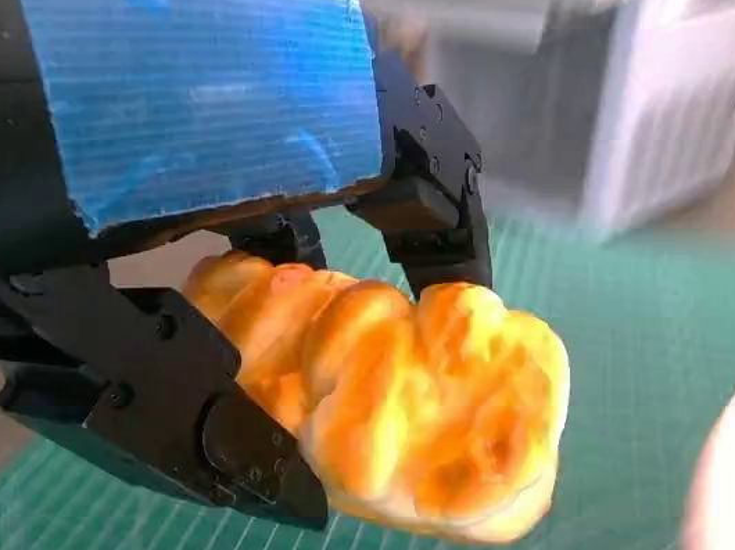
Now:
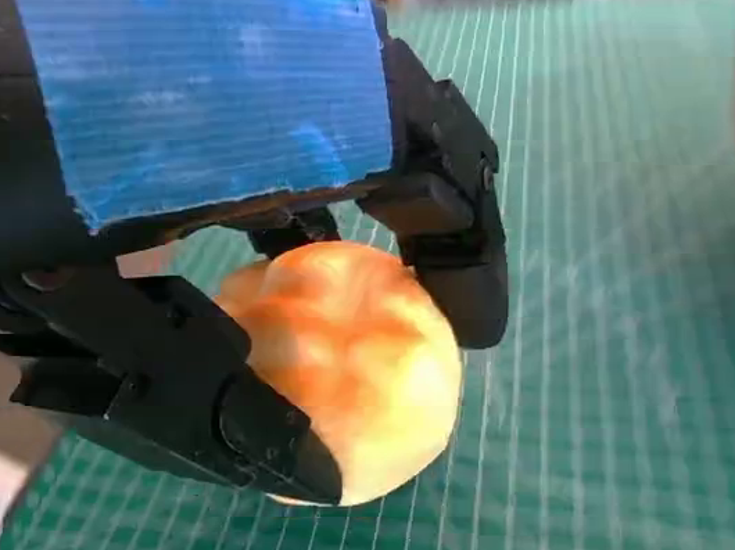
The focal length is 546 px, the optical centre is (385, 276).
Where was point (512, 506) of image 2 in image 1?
out of view
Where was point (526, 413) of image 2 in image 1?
out of view
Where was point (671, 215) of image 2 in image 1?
out of view
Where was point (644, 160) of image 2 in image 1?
[582, 543]
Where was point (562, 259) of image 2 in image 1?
out of view
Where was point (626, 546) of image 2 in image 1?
out of view
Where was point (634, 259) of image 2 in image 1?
out of view
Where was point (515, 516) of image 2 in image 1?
out of view
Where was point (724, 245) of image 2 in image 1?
out of view
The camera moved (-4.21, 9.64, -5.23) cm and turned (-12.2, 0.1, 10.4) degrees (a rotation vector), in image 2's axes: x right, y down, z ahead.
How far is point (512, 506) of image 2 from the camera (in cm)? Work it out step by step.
In image 1: out of view, so can't triangulate
Depth by eye ≈ 16.4 cm
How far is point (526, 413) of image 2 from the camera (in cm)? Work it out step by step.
In image 1: out of view, so can't triangulate
Depth by eye ≈ 18.3 cm
